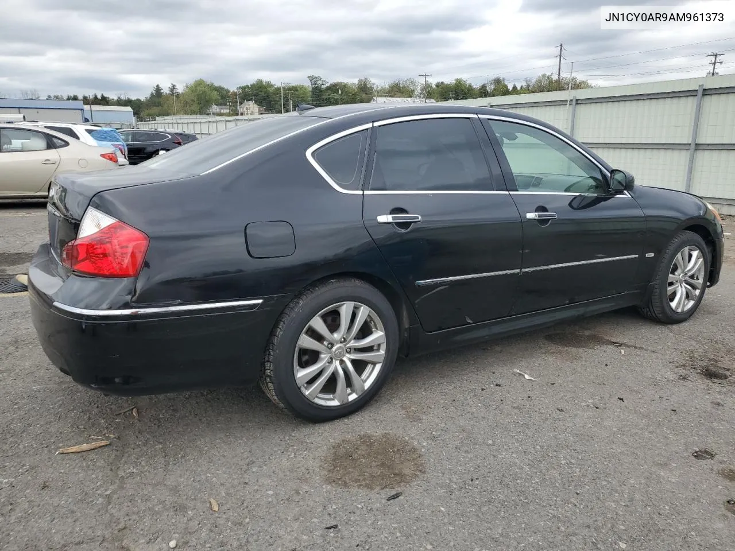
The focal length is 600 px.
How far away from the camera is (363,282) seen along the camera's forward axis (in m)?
3.09

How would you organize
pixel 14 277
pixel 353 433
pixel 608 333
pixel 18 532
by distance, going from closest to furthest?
1. pixel 18 532
2. pixel 353 433
3. pixel 608 333
4. pixel 14 277

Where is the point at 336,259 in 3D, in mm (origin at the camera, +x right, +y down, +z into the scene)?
(-152, -80, 2918)

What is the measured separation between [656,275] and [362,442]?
2879 mm

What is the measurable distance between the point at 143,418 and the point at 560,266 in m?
2.66

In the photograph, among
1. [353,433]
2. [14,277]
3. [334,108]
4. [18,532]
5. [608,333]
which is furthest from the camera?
[14,277]

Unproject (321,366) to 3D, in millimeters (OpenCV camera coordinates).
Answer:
(-228, 455, 2996)

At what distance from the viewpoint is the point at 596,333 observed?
4.59 metres

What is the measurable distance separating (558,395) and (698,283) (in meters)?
2.20

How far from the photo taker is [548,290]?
3.86 meters

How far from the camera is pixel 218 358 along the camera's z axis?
8.98 feet

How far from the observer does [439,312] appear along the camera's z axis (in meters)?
3.40

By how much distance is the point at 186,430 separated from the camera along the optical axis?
3039 mm

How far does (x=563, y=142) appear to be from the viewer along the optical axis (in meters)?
4.15

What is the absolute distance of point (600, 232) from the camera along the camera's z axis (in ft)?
13.3

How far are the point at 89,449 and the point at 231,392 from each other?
845 millimetres

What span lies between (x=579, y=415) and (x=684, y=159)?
34.0 feet

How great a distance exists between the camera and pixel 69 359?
2.60 metres

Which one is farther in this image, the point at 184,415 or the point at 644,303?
the point at 644,303

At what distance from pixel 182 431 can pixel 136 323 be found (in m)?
0.78

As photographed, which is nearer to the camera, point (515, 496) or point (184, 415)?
point (515, 496)

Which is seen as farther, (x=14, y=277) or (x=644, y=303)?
(x=14, y=277)

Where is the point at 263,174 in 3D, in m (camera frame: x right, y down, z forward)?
(-0.50, -0.48, 2.87)
